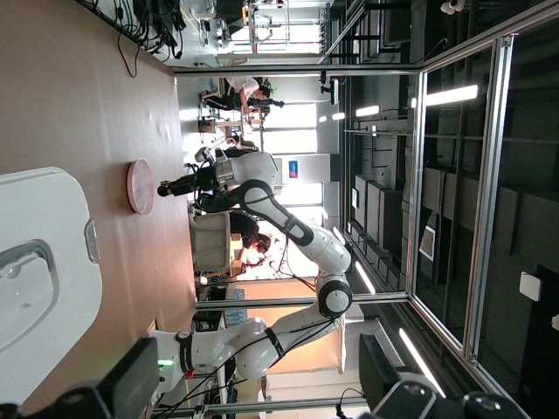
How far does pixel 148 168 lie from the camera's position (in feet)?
3.76

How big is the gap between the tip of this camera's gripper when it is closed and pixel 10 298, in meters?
0.33

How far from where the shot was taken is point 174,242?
1473 millimetres

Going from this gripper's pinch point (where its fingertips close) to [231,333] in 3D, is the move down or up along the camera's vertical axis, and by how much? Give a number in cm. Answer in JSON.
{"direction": "down", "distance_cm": 32.6}

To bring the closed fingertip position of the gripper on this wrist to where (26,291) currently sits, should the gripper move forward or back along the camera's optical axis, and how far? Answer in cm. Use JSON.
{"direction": "forward", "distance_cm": 20.6}

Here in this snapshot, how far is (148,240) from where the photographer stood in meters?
1.16

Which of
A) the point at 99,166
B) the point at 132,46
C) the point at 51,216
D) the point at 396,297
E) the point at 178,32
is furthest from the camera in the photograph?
the point at 396,297

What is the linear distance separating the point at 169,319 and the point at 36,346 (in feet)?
3.33

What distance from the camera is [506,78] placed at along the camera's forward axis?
1048 millimetres

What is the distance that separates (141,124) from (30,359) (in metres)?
0.91

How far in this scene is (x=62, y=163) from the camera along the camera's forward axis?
69.2 centimetres

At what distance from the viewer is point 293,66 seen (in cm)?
154.9

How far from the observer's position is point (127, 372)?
0.395ft

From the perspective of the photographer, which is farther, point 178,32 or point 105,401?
point 178,32

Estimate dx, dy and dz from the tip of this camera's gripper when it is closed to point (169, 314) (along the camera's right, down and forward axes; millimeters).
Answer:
(-443, 343, 1181)

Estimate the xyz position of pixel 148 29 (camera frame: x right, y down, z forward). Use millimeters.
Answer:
(-475, -653, 1190)

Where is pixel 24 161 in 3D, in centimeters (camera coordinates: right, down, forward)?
(-44.9, -9.1, 58.4)

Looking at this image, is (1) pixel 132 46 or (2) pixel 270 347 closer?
(2) pixel 270 347

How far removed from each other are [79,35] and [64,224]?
572mm

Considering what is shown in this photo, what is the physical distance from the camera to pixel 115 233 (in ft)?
3.00

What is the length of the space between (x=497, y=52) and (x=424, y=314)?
117.7cm

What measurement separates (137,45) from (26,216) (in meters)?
0.96

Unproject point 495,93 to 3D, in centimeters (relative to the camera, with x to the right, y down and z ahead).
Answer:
(66.9, -37.5, 105.2)

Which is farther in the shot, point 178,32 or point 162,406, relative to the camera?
point 178,32

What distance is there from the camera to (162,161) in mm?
1340

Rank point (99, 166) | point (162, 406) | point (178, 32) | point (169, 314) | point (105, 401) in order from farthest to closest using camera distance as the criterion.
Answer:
point (178, 32), point (169, 314), point (162, 406), point (99, 166), point (105, 401)

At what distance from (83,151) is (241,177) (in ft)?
1.21
